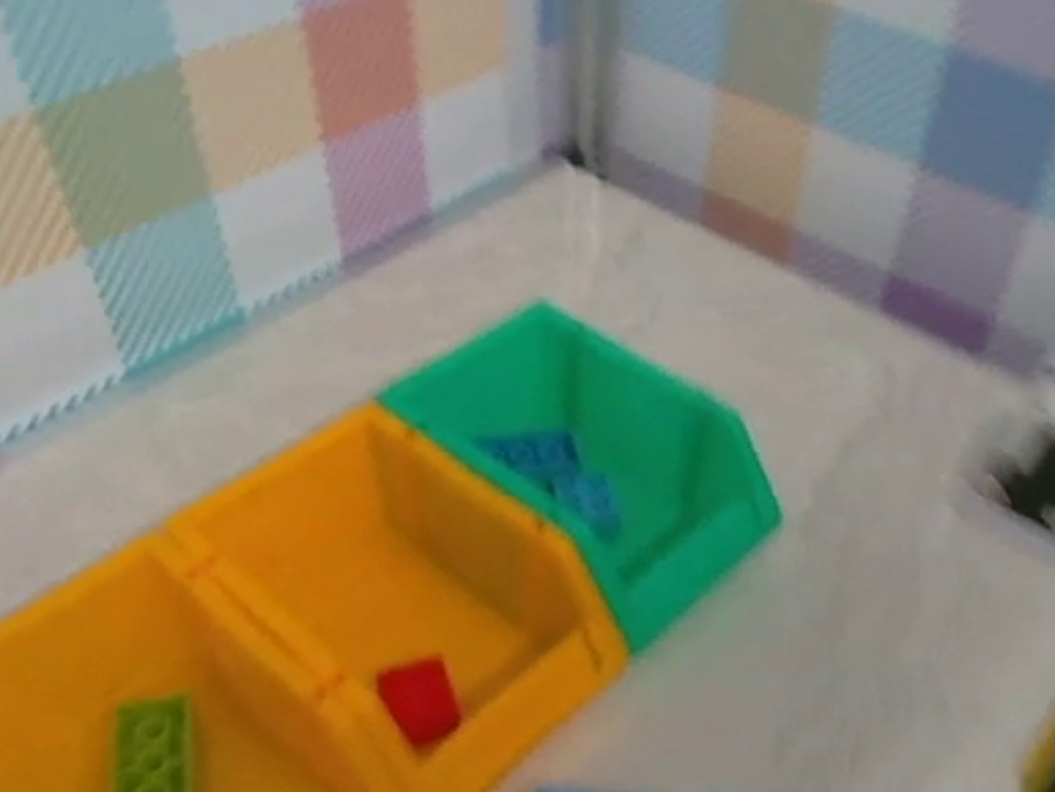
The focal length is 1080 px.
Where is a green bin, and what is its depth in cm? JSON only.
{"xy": [672, 450], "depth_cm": 58.3}
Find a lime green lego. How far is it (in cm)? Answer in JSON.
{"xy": [154, 727], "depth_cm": 46.6}
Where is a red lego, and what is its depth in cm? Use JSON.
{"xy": [417, 691], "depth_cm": 48.4}
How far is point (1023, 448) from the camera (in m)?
0.269
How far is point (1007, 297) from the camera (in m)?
0.765
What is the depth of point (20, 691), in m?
0.456
